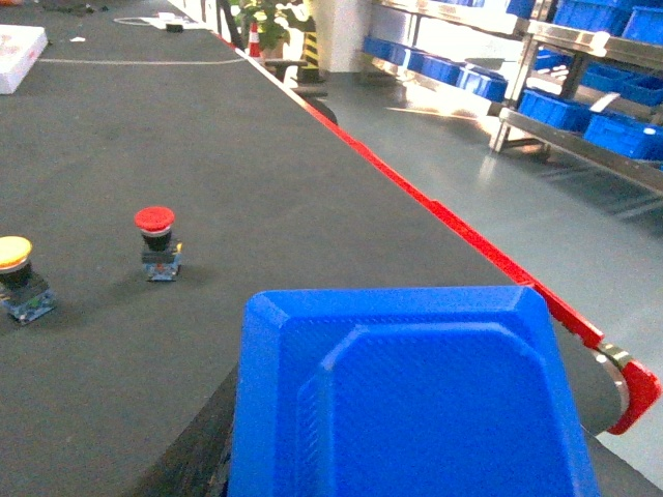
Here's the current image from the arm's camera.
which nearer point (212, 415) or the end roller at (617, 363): Point (212, 415).
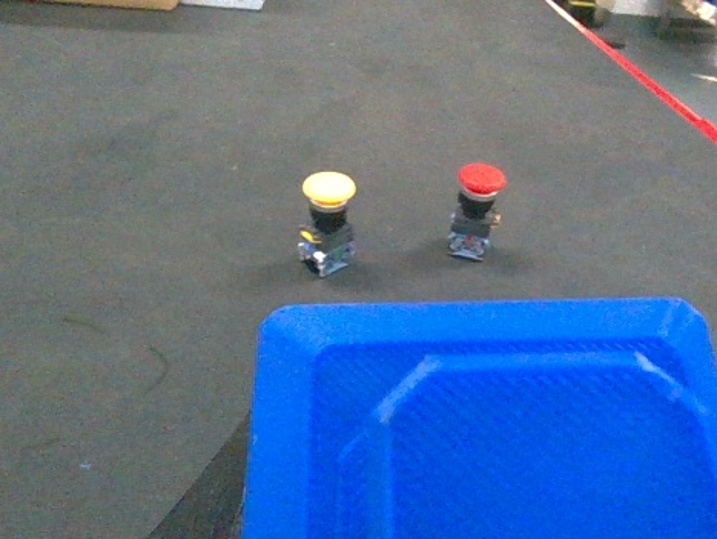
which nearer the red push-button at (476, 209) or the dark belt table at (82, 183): The red push-button.
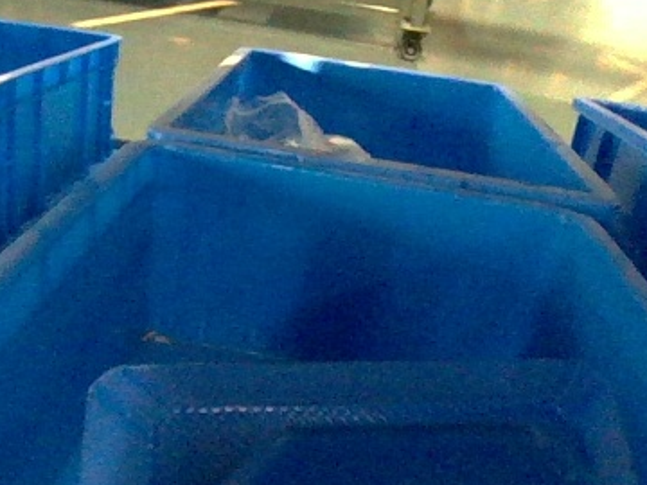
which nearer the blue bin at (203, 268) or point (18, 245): Point (18, 245).
